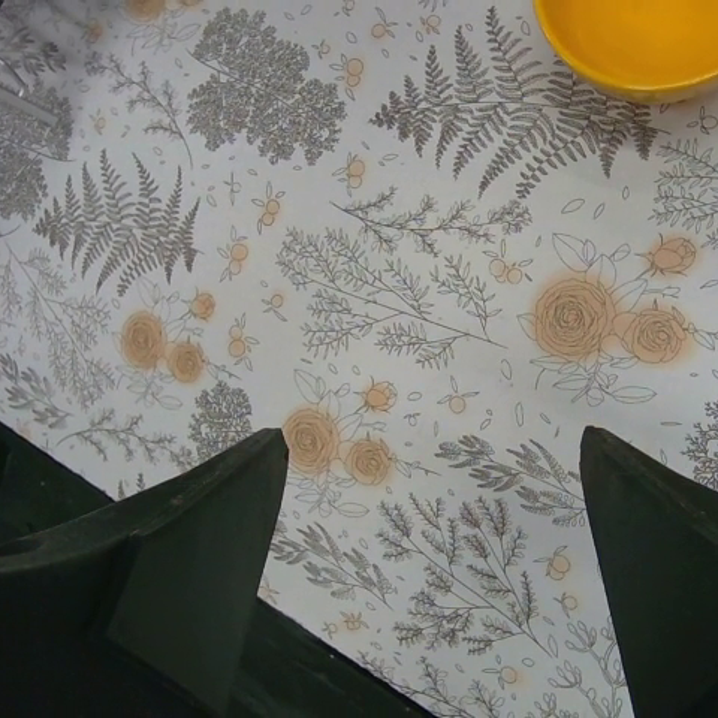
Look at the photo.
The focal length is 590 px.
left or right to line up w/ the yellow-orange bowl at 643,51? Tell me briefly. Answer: From the hand's current position, the yellow-orange bowl at 643,51 is to the right.
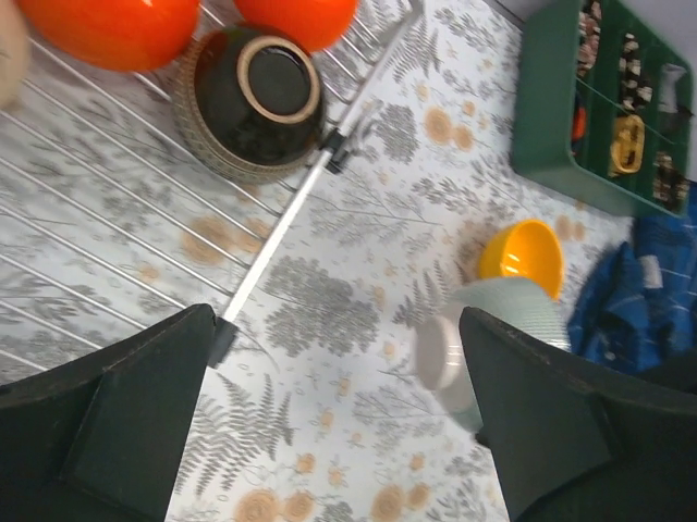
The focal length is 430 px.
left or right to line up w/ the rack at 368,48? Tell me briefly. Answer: From the hand's current position, the rack at 368,48 is to the right.
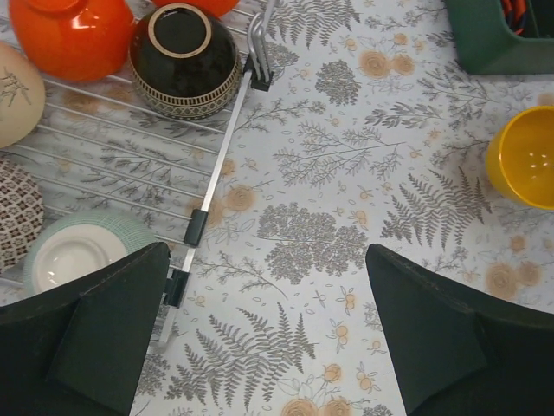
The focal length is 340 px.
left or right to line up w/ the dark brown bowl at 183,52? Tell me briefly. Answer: From the hand's current position, the dark brown bowl at 183,52 is to the left.
